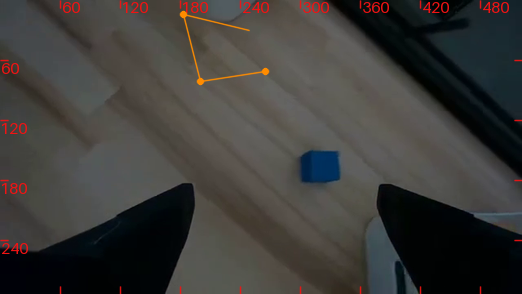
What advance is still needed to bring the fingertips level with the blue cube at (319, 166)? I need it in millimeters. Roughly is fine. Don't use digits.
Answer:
One hundred thirty-nine millimetres.
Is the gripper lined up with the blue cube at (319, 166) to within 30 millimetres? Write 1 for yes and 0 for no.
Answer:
0
